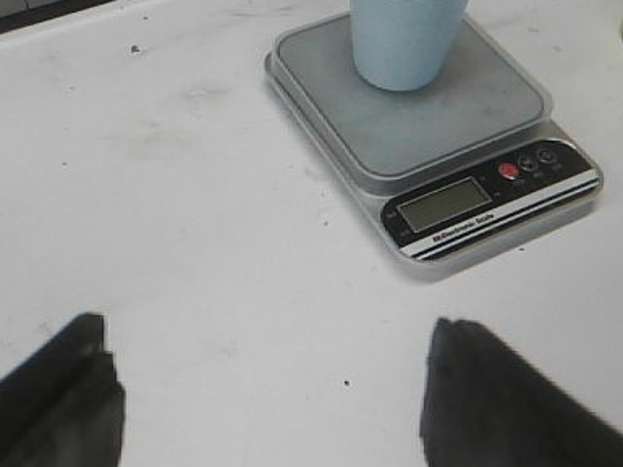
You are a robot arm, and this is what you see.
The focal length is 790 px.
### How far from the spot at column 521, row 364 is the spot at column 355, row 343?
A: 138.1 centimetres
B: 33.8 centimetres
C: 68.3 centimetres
B: 33.8 centimetres

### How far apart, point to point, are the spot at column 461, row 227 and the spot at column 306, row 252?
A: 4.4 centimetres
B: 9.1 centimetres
B: 9.1 centimetres

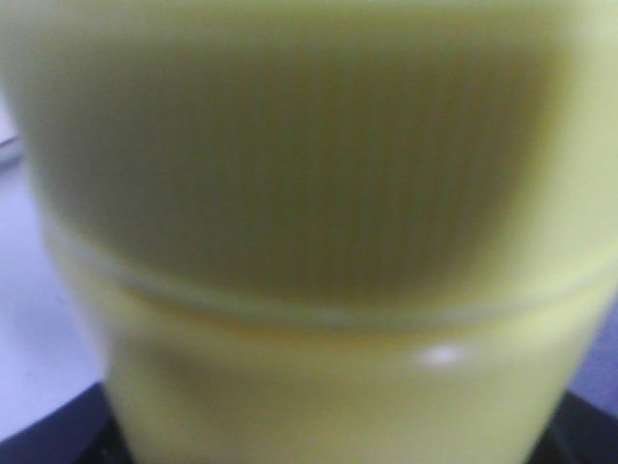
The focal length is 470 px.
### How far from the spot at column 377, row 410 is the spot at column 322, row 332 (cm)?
1.4 centimetres.

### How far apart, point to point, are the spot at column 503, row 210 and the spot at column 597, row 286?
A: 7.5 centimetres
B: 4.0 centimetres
A: 7.5 centimetres

